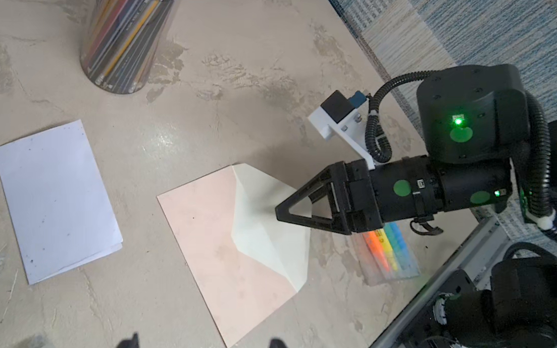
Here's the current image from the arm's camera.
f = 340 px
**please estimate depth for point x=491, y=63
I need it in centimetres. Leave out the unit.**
71.6

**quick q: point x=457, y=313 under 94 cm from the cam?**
yes

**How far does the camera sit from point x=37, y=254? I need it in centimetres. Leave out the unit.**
25.5

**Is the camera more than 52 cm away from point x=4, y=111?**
no

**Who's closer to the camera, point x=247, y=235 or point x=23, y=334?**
point x=23, y=334

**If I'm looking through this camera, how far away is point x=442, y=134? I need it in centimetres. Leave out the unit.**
32.5

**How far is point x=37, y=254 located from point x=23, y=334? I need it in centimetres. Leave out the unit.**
5.9

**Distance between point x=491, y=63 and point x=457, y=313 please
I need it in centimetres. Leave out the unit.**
44.0

